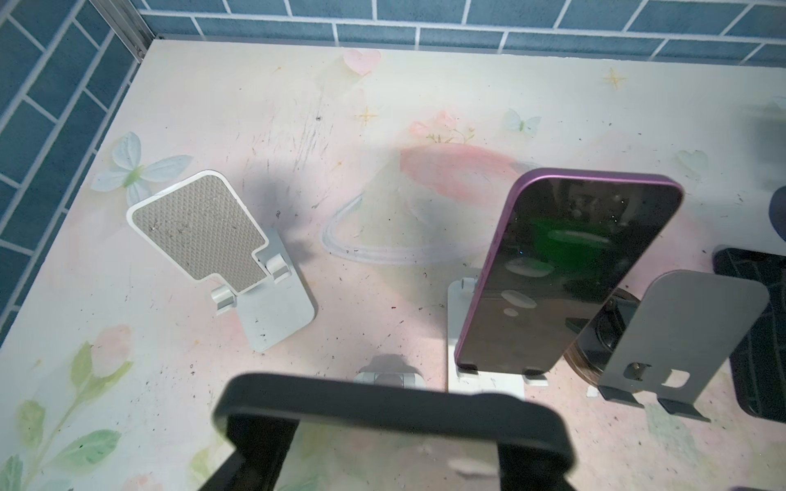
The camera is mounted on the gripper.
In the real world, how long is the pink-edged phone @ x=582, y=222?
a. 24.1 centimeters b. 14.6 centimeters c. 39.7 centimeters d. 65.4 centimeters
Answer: b
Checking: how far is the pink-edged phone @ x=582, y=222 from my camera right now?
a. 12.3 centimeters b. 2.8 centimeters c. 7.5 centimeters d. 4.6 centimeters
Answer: a
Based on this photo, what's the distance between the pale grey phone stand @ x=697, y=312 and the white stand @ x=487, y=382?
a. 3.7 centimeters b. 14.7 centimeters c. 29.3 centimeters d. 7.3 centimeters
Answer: b
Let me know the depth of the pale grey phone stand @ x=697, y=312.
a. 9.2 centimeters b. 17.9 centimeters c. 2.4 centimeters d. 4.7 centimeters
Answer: b
